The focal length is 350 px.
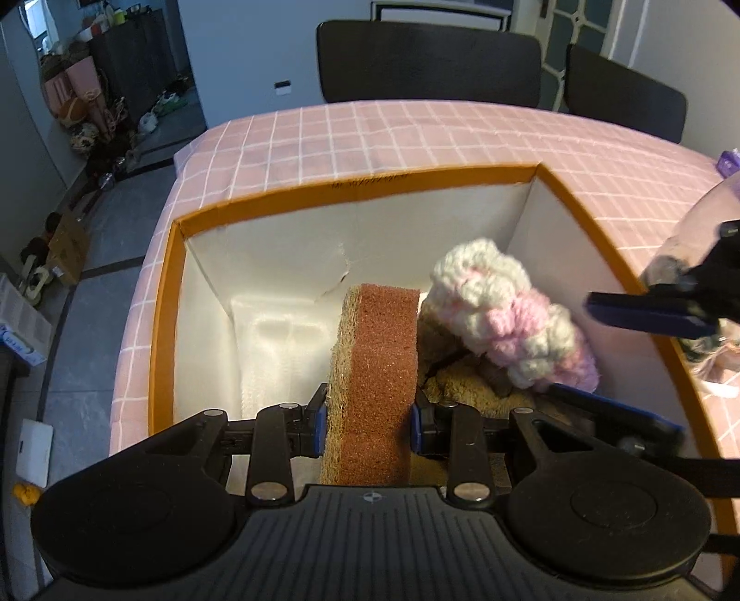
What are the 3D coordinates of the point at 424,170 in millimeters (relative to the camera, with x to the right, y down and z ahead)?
(29, -80, 188)

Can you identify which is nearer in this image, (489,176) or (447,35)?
(489,176)

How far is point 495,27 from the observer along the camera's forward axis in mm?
1366

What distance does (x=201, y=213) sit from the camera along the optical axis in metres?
0.169

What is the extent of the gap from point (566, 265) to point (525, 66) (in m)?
0.576

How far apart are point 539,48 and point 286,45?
1399 millimetres

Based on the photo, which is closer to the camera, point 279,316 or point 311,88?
point 279,316

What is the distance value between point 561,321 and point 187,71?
395.2cm

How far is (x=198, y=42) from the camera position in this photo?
1.182m

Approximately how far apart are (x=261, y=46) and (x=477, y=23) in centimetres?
116.3

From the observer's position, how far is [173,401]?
123 millimetres

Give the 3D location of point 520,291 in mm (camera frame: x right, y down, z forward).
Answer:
(69, -8, 153)

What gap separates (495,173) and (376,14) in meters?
1.797

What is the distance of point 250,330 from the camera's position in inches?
9.27

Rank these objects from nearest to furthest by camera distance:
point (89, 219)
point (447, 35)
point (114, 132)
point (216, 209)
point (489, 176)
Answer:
point (216, 209) < point (489, 176) < point (447, 35) < point (89, 219) < point (114, 132)

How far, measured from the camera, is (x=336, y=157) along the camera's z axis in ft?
1.296

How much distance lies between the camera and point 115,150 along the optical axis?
5.662 ft

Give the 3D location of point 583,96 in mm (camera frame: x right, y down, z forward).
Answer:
(471, -476, 563)

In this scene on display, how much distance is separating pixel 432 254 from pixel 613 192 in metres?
0.358

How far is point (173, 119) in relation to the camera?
215.9 cm

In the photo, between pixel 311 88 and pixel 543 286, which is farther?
pixel 311 88

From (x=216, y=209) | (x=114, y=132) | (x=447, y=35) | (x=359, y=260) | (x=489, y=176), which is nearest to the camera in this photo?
(x=216, y=209)

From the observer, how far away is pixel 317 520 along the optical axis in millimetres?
52
